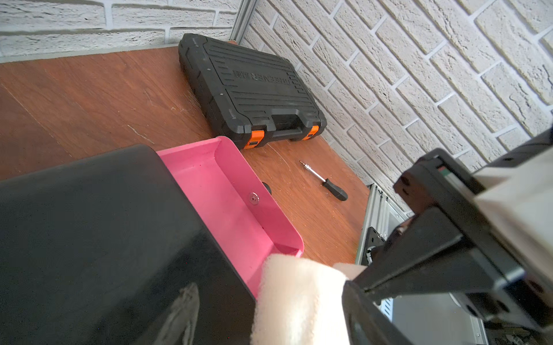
How far off is the spot at (207, 254) from whoever took this picture, in cm?
14.3 cm
In this picture, how far from the camera is the spot at (300, 166), in cm?
55.1 cm
Guess how far the spot at (96, 240) is from the lens. Use cm.
11.4 cm
Guess how far the spot at (326, 92) is from the lens. Use cm.
66.4 cm
What's the depth to the spot at (225, 325), in cm?
12.7 cm
